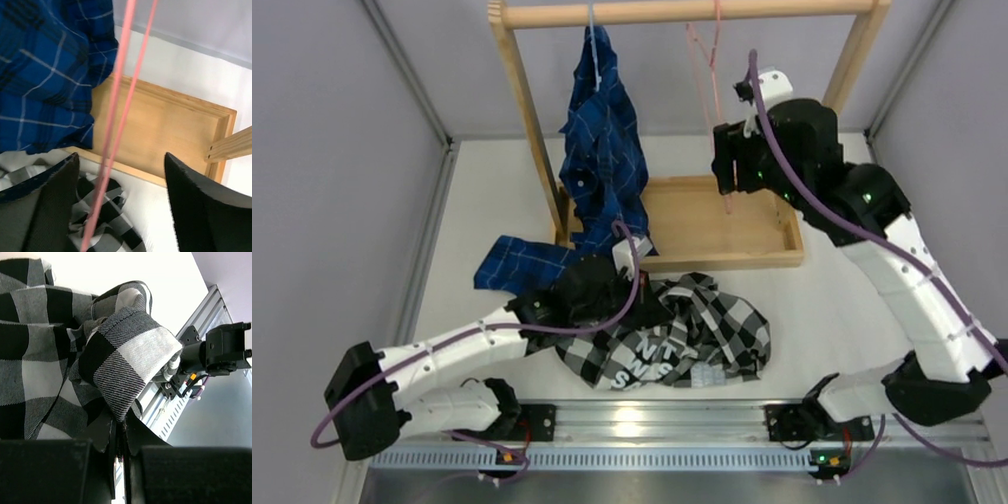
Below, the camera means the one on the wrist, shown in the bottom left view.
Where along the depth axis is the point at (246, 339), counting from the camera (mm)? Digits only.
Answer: 334
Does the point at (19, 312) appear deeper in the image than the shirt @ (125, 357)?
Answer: yes
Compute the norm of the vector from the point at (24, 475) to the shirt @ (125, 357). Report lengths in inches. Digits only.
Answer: 3.2
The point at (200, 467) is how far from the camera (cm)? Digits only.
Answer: 3.2
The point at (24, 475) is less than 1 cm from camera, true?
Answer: no
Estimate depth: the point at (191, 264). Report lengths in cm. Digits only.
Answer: 54.9
